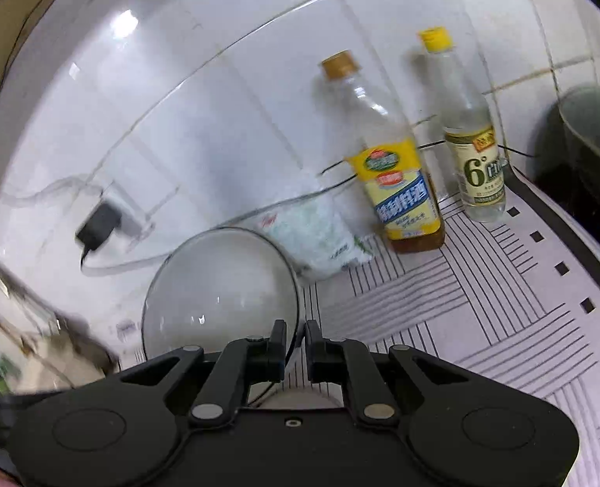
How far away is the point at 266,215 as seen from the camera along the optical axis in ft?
1.24

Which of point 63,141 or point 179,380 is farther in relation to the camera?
point 63,141

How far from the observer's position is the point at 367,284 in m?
0.38

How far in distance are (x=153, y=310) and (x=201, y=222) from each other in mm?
236

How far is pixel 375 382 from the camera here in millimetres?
67

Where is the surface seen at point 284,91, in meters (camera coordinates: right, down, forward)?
(-0.017, -0.176, 0.306)

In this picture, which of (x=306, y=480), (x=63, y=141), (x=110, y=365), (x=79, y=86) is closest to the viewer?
(x=306, y=480)

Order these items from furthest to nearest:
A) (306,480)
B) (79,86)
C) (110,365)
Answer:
(110,365) → (79,86) → (306,480)

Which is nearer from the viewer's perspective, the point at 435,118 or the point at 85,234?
the point at 85,234

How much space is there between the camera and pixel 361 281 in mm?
387

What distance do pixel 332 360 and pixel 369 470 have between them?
5.3 centimetres

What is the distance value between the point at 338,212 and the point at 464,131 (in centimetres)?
18.9

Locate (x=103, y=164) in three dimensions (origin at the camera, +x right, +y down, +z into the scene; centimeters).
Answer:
(-26.8, -11.3, 32.4)

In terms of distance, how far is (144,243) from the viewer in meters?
0.41

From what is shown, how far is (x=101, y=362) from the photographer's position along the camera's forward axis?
1.902 feet

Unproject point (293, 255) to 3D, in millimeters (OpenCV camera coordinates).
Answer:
(-9, 16, 379)

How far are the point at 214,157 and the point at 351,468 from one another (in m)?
0.36

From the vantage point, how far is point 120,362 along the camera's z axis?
1.882 ft

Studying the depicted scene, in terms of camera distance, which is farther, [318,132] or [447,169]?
[447,169]

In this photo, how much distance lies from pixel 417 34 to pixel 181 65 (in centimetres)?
28.0

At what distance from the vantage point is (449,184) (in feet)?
1.28

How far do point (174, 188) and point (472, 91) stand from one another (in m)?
0.38

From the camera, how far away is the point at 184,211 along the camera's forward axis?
38.8 cm
